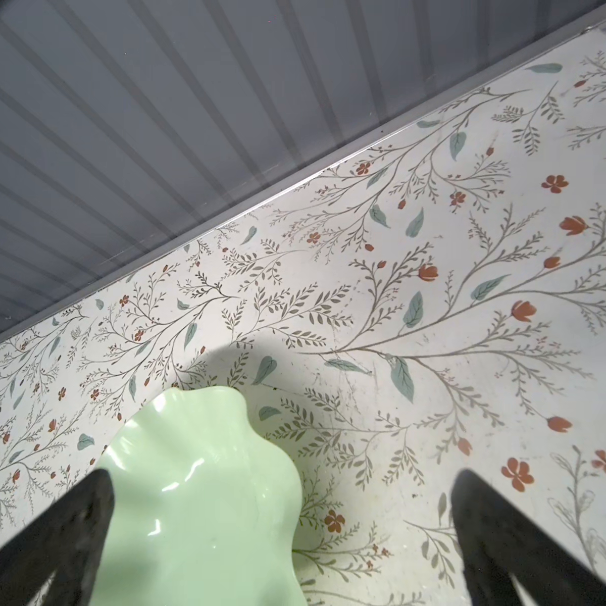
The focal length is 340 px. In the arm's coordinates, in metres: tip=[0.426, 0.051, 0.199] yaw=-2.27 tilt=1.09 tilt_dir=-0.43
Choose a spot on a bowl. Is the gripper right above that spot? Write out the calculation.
Bowl: at (205, 498)
Going straight down, the gripper lands at: (405, 506)
Error right in the picture: about -0.172 m
Error up in the picture: about 0.009 m
Picture right, in the arm's axes = (cos(yaw), sin(yaw)) = (cos(-2.27), sin(-2.27)) = (-0.644, -0.765)
Picture up, in the arm's axes = (-sin(yaw), cos(yaw)) = (0.765, -0.644)
Move = error right * picture right + error up * picture up = -0.172 * (-0.644, -0.765) + 0.009 * (0.765, -0.644) = (0.118, 0.126) m
New position = tip + move = (0.426, 0.051) + (0.118, 0.126) = (0.544, 0.177) m
Length of the move = sqrt(0.118^2 + 0.126^2) = 0.173 m
Lined up (within 0.02 m)? 0.173 >= 0.02, so no
